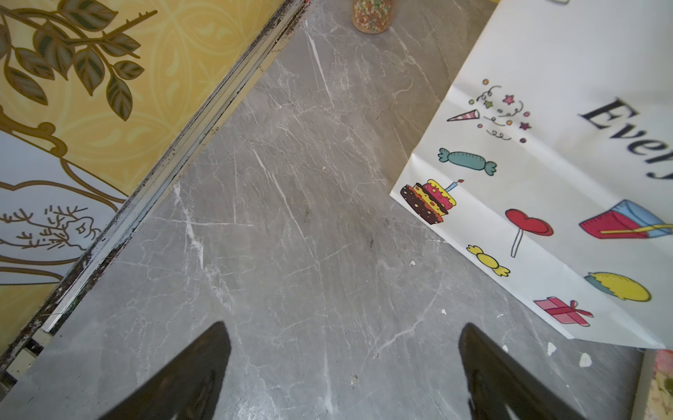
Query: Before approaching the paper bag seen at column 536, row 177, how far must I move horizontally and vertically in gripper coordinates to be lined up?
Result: Right by 115 mm and up by 39 mm
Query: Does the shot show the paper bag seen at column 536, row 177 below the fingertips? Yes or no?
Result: No
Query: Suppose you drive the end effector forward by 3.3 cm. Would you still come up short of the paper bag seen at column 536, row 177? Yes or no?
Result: Yes
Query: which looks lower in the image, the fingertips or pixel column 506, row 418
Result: Pixel column 506, row 418
